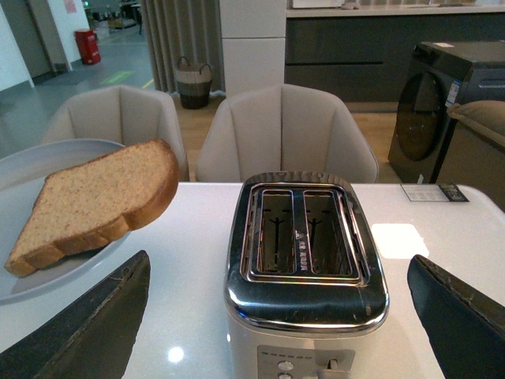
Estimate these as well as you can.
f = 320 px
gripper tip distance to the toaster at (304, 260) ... 21.2 cm
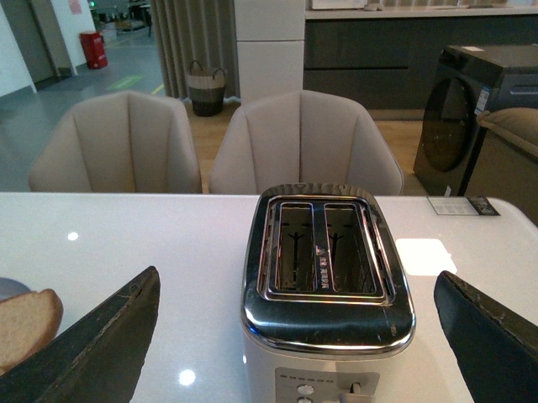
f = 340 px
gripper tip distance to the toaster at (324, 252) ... 24.0 cm
